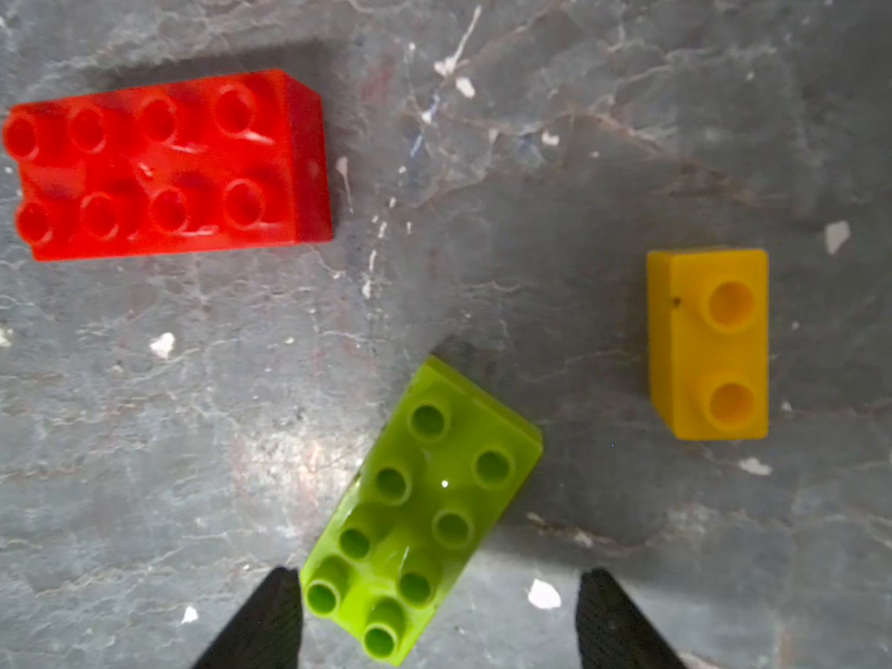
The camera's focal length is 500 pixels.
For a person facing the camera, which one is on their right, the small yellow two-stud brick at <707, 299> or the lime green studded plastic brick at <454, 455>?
the lime green studded plastic brick
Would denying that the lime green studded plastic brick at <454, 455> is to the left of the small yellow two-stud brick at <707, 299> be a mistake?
yes
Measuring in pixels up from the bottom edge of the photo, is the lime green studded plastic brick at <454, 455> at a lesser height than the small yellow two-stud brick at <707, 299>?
yes
